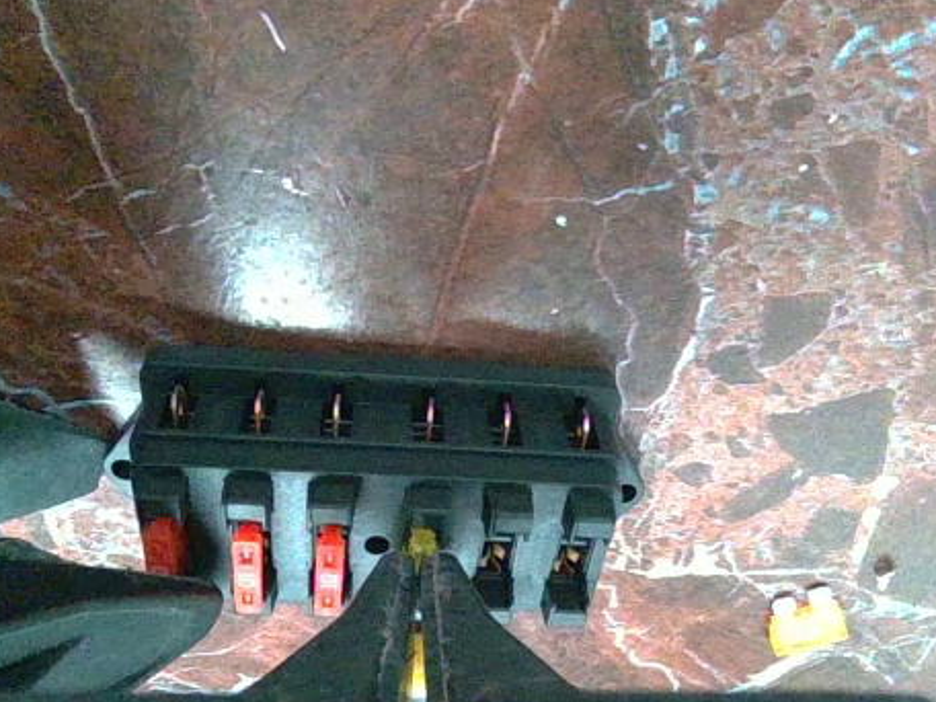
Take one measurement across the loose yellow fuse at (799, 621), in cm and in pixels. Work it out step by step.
Physical size ≈ 1.8 cm
Edges: (770, 630), (842, 610)
Size in pixels = √((842 - 770)² + (630 - 610)²) = 75 px
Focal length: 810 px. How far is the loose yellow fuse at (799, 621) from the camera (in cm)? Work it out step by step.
Distance from the camera = focal length · physical size / size in pixels = 810 · 1.8 / 75 = 19.4 cm
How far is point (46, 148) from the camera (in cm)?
13.3
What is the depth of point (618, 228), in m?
0.144
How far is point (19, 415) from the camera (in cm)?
14.8
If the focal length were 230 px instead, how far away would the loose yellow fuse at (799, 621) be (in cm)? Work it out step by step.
Distance from the camera = focal length · physical size / size in pixels = 230 · 1.8 / 75 = 5.5 cm
